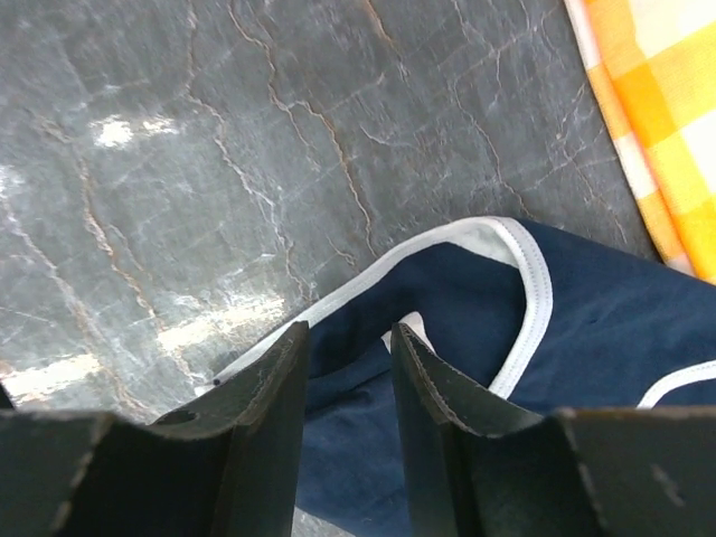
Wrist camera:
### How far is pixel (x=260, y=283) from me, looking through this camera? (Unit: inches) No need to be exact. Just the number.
7

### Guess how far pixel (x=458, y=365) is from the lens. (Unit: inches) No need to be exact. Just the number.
7

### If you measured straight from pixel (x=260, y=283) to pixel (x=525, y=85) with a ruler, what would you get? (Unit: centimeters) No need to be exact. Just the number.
12

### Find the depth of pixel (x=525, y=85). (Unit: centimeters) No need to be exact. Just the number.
15

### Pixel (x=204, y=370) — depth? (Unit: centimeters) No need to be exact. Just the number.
17

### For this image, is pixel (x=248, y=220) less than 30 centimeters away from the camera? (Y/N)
Y

